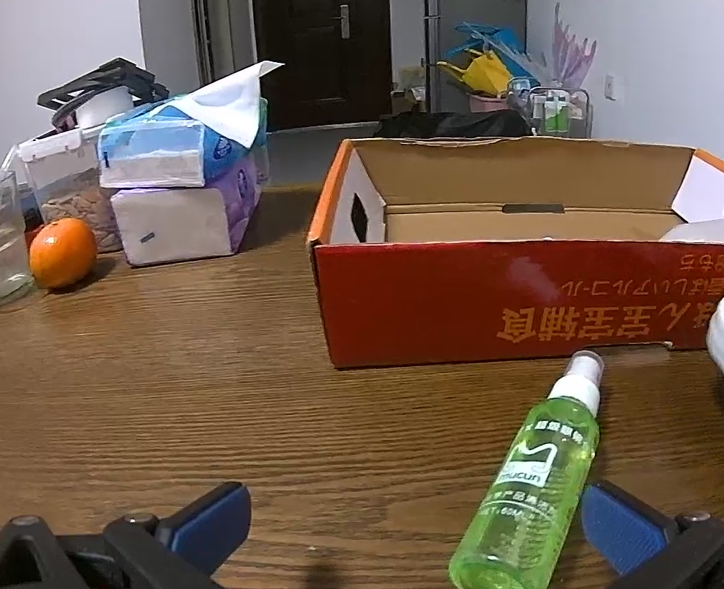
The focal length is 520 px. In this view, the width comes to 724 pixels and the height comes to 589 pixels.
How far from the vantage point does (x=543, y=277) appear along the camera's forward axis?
23.3 centimetres

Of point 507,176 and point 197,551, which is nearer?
point 197,551

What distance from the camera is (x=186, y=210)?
0.39 m

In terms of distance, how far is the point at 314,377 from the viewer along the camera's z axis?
0.27m

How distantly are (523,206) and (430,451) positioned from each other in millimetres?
297

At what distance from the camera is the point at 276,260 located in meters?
0.40

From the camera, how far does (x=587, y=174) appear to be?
0.43 metres

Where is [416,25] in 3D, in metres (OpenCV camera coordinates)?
(0.406, -2.347, 4.091)

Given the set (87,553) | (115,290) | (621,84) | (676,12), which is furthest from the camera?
(621,84)

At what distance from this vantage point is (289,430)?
234 millimetres

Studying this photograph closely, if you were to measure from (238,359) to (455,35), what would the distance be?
284.1cm

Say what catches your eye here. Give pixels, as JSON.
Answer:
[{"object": "clear green spray bottle", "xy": [529, 486]}]

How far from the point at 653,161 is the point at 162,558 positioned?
1.580 ft

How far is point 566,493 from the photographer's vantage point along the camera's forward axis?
0.509 ft

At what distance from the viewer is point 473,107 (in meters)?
2.55

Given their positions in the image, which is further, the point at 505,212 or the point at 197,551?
the point at 505,212

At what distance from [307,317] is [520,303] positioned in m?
0.13

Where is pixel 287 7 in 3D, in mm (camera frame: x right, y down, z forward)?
(-698, -2514, 4042)
